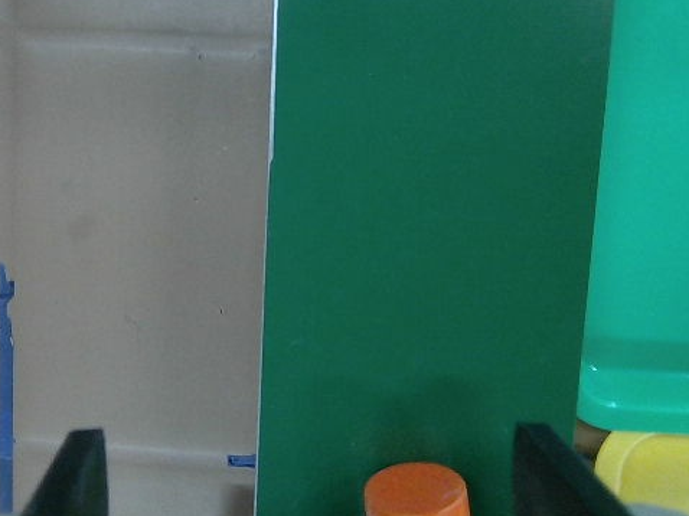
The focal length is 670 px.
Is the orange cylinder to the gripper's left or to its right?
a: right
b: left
a

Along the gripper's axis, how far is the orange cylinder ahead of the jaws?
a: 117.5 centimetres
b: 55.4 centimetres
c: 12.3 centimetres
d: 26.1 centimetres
c

